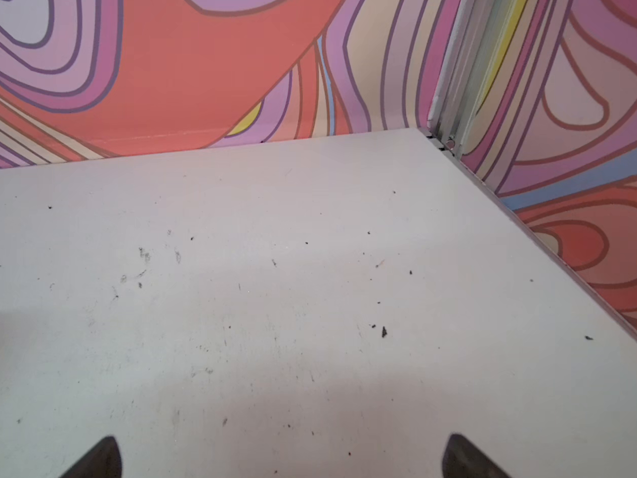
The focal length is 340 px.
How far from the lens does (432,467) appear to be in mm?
164

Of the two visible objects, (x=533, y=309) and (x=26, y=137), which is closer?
(x=533, y=309)

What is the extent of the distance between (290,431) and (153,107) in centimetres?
35.4

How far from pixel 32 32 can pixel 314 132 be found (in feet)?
1.007

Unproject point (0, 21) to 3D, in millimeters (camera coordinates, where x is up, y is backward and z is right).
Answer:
(193, -299, -302)

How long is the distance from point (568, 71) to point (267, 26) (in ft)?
0.915

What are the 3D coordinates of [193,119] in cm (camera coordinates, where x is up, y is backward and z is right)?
(13.1, -39.2, -14.8)

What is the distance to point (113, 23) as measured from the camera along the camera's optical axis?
1.060 ft

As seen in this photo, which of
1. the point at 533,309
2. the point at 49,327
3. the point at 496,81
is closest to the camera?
the point at 49,327

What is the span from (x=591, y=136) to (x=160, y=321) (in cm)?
36.5

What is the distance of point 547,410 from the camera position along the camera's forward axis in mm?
191

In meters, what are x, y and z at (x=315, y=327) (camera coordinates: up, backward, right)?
(-0.054, -0.216, -0.003)

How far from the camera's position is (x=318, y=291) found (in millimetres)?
238

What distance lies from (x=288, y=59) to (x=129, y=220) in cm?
23.7

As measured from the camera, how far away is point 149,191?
312mm

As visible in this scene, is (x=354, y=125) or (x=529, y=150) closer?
(x=529, y=150)

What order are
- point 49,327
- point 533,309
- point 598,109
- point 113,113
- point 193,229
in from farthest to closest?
point 113,113, point 598,109, point 193,229, point 533,309, point 49,327

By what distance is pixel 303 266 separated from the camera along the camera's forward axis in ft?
0.836

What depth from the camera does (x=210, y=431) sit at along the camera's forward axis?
0.164 m

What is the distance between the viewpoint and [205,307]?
0.723ft

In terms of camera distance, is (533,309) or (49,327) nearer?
(49,327)

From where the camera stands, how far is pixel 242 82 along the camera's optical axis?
0.385 meters

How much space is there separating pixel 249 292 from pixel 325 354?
0.068 meters
